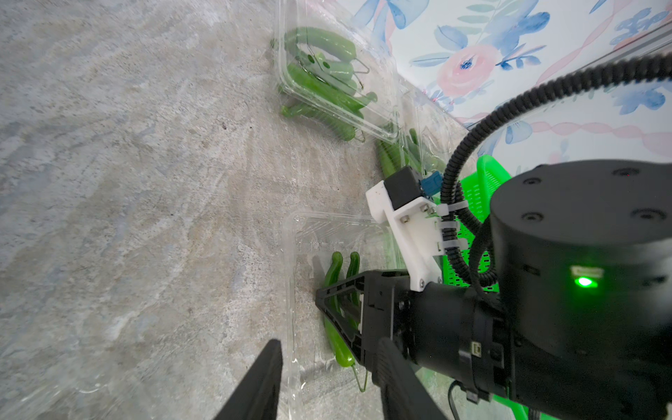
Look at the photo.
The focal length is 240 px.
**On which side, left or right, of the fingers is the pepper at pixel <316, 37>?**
Left.

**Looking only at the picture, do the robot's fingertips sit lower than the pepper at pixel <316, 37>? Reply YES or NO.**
YES.

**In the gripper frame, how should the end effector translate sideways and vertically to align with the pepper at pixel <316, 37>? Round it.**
2 cm to the left, 14 cm up.

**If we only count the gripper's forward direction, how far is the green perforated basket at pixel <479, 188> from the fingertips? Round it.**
28 cm.

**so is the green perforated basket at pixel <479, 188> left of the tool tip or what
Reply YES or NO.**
NO.

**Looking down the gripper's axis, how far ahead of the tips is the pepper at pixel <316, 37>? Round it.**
27 cm.

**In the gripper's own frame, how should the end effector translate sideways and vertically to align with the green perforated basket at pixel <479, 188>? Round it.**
23 cm to the right, 5 cm down.

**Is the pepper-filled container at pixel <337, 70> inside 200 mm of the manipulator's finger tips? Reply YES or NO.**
NO.

